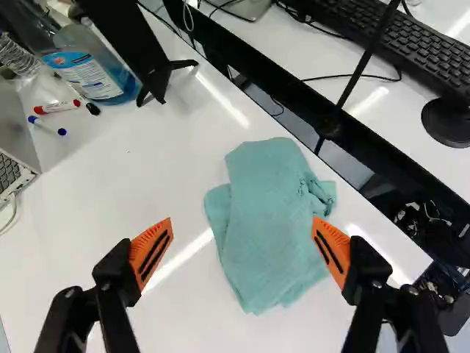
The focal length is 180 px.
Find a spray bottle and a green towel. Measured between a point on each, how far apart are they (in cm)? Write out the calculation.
Spray bottle: at (91, 70), depth ≈ 29.4 cm
Green towel: at (268, 228), depth ≈ 22.3 cm
Difference in the image plane ≈ 38.7 cm
Depth difference = 29.4 − 22.3 = 7.1 cm
Distance = √(difference in the image plane² + depth difference²) = √(38.7² + 7.1²) = 39.3 cm
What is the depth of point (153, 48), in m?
0.263
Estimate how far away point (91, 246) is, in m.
0.295
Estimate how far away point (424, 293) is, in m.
0.096
